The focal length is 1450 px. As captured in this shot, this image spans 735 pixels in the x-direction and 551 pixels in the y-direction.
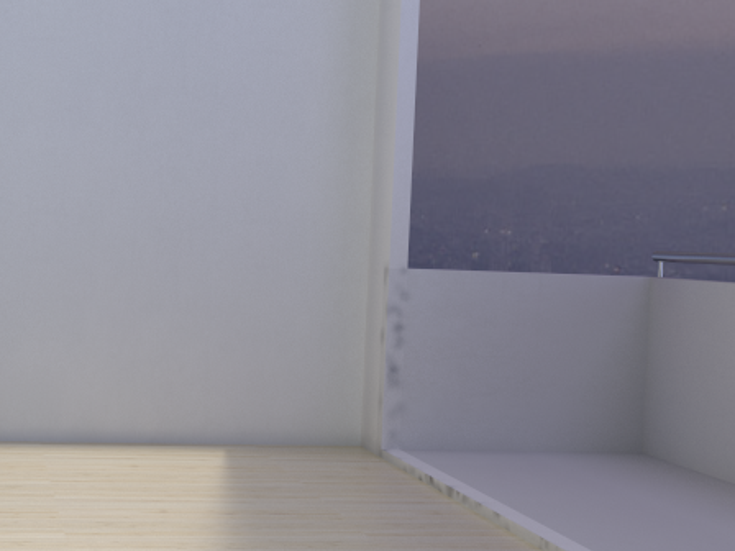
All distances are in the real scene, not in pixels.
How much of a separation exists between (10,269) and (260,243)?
1.05 metres

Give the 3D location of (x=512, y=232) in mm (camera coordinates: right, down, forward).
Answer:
(923, -275, 9490)

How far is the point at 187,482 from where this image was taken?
5092mm

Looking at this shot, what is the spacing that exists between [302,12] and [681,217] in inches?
138

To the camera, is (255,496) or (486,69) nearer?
(255,496)

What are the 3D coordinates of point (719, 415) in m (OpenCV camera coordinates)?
(1.32, 0.53, 5.62)

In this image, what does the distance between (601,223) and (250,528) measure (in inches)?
206

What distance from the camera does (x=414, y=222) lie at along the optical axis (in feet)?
32.5

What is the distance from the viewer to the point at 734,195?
28.4 feet

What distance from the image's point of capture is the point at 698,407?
5.79 m

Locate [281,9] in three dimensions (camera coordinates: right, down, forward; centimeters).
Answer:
(-36, -111, 612)

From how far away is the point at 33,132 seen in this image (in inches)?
231

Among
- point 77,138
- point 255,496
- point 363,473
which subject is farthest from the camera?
point 77,138

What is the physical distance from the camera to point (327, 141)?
619 cm

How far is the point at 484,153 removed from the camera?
31.5 feet

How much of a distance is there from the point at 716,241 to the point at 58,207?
433cm

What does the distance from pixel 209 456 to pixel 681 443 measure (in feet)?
6.16

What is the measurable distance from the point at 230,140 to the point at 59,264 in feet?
2.89

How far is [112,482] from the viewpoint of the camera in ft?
16.4

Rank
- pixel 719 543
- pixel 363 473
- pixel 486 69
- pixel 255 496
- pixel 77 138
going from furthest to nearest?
pixel 486 69 → pixel 77 138 → pixel 363 473 → pixel 255 496 → pixel 719 543

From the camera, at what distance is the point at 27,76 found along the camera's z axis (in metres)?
5.85

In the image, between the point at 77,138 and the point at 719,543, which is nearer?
the point at 719,543

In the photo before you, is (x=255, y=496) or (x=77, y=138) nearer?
(x=255, y=496)
